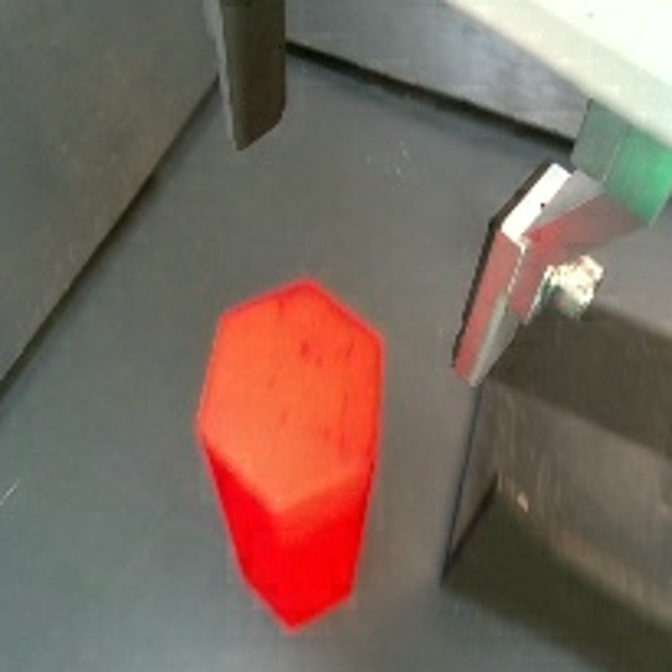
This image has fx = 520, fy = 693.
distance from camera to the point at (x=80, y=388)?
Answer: 24.3 cm
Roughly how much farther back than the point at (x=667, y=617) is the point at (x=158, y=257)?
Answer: 12.4 cm
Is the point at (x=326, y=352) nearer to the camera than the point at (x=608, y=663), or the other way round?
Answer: the point at (x=326, y=352)
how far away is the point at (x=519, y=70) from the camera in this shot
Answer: 32.2 cm
